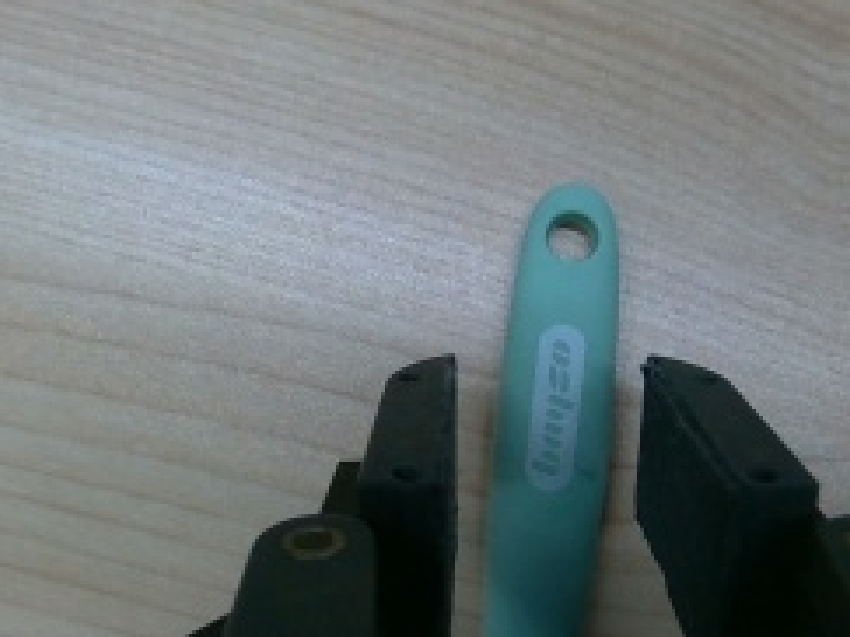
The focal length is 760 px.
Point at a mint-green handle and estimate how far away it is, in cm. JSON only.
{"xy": [554, 407], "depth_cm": 11.6}
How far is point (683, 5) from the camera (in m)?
0.124
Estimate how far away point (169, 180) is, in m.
0.125
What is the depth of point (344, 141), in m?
0.125
